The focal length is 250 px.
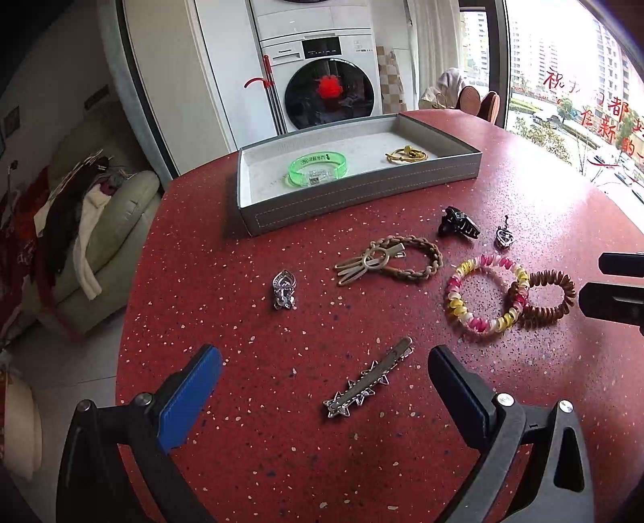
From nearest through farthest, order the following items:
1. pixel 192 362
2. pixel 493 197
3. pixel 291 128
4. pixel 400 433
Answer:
pixel 192 362
pixel 400 433
pixel 493 197
pixel 291 128

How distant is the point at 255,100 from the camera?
1.024m

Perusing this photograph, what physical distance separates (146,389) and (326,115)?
1.394 meters

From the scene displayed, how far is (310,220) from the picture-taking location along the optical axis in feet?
0.794

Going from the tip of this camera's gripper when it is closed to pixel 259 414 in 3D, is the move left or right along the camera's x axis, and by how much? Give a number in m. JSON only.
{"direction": "left", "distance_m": 0.039}

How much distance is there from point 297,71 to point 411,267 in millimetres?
1278

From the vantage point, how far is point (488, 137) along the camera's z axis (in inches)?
14.35

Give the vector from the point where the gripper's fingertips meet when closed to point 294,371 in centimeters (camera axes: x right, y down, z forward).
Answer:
(-1.9, 2.6, 1.6)

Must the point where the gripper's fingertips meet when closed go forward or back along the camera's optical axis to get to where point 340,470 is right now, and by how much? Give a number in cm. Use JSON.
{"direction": "back", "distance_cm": 2.8}

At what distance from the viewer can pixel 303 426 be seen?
0.123m

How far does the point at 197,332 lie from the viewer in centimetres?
17.7

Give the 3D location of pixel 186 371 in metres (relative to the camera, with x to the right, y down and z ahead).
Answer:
(-0.054, 0.038, 0.081)

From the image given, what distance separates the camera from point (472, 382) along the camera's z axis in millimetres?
74

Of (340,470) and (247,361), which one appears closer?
(340,470)

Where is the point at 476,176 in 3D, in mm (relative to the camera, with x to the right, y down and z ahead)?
(195, -128, 259)

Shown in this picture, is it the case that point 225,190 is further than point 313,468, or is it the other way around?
point 225,190

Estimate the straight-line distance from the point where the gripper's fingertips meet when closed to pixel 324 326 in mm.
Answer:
33

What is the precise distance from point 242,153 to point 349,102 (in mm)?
1111

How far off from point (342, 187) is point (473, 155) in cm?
17.3

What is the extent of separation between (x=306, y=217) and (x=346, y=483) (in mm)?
223

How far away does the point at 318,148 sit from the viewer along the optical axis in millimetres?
370

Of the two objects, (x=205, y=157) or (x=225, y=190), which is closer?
(x=225, y=190)

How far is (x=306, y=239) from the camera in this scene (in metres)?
0.225

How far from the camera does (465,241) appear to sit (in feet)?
0.633

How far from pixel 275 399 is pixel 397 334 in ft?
0.282

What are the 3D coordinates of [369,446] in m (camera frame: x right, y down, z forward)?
(0.024, 0.093, 0.109)

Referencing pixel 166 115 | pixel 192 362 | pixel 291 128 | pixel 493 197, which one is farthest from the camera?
pixel 291 128
